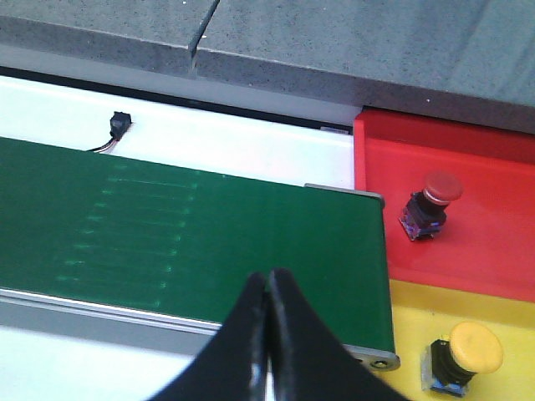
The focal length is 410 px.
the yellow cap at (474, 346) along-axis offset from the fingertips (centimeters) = 13
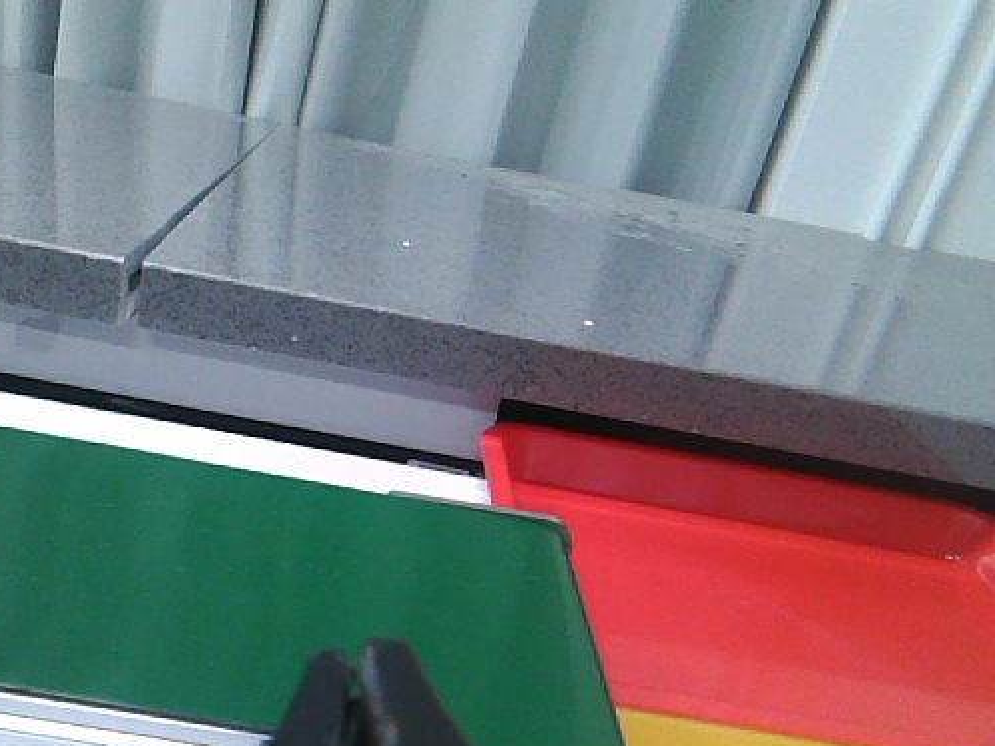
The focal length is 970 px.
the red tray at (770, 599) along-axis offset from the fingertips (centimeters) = 34
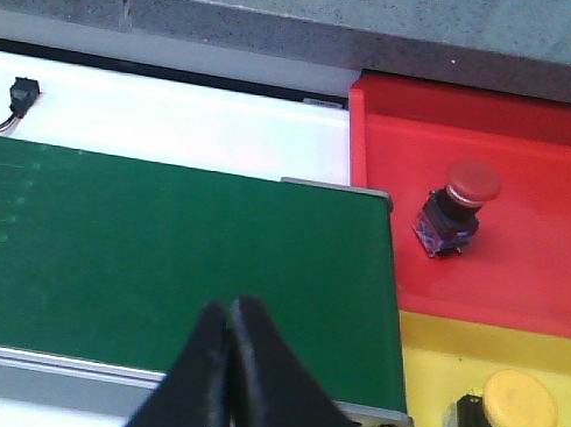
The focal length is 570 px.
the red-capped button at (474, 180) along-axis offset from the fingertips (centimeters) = 27
